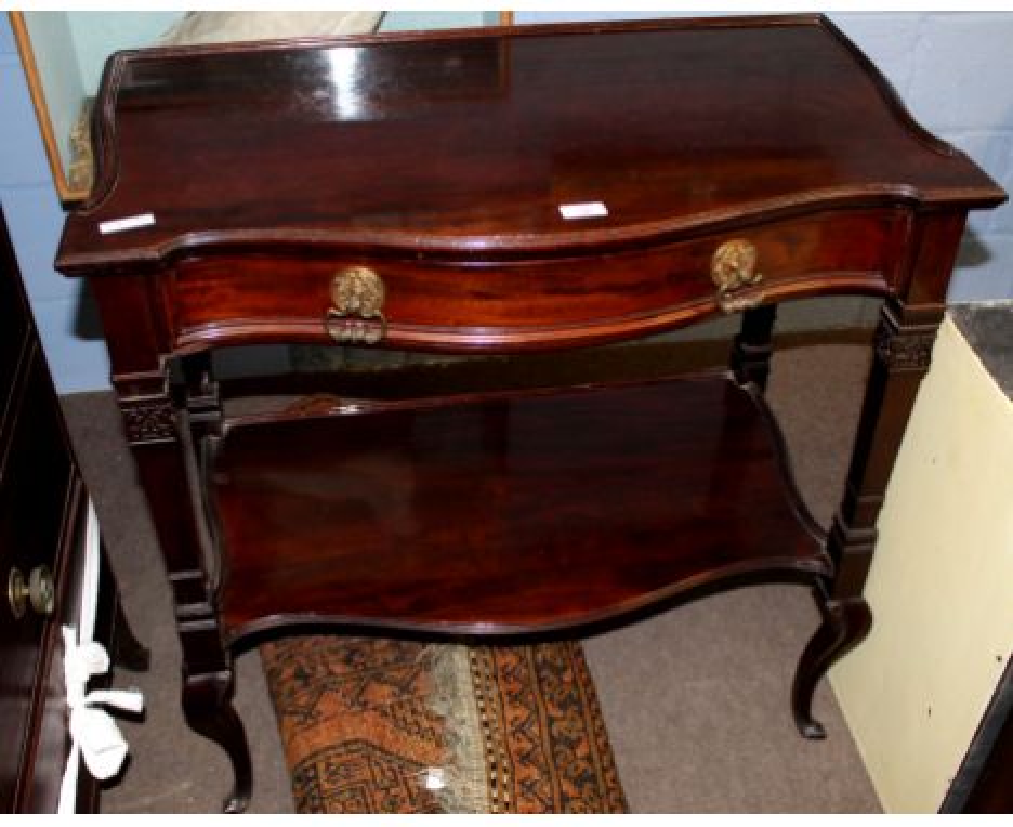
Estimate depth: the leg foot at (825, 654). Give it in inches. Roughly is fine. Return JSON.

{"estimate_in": 83}

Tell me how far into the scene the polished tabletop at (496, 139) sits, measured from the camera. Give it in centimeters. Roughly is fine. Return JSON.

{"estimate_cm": 179}

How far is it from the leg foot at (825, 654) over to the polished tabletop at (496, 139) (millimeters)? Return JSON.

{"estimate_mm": 750}

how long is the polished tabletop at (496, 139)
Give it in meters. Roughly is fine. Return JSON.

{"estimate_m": 0.86}

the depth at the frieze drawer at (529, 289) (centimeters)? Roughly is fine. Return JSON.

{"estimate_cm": 168}

